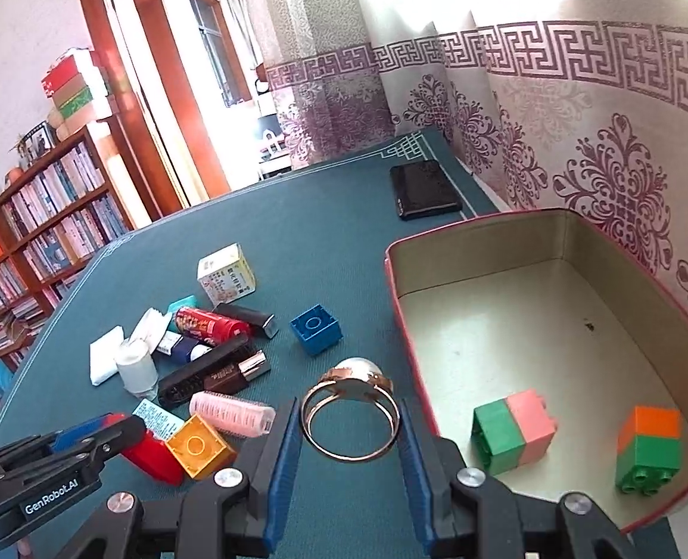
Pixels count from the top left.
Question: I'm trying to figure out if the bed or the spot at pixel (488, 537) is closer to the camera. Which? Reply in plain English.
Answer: I can't find the bed in this picture.

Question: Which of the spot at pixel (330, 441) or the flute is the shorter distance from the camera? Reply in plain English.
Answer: No flute in view, so I can't say.

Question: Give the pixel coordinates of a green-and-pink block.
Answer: (513, 433)

